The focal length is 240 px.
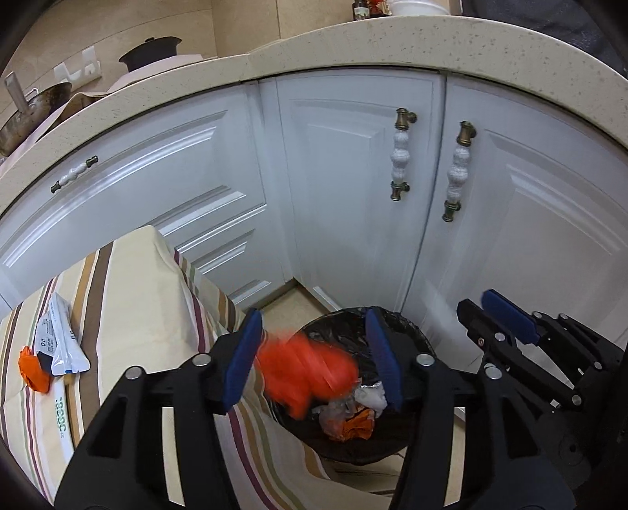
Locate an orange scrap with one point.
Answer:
(33,372)

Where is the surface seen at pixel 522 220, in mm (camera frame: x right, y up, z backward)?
(222, 36, -187)

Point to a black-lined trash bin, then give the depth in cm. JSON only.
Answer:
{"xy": [340, 328], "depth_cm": 43.7}

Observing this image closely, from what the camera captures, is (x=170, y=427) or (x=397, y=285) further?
(x=397, y=285)

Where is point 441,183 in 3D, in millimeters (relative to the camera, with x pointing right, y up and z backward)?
(151, 84, -254)

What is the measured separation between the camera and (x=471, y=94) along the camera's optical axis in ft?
0.54

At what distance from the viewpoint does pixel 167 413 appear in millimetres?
106

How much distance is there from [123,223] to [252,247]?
35.1 cm

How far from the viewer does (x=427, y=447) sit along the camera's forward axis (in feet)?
0.13

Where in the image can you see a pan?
(31, 114)

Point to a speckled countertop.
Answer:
(353, 42)

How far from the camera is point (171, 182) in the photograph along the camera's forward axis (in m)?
0.42

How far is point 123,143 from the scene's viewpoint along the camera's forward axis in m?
0.30

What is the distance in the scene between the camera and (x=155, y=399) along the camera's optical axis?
61 mm

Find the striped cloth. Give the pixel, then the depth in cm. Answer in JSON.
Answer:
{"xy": [137, 297], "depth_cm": 18.4}

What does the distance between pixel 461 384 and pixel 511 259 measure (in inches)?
9.25

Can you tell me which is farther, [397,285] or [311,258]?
[311,258]

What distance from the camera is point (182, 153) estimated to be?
403mm

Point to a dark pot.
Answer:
(151, 49)

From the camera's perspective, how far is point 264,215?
0.62 metres

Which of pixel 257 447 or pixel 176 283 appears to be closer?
pixel 257 447

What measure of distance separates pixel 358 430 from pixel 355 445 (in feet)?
0.12
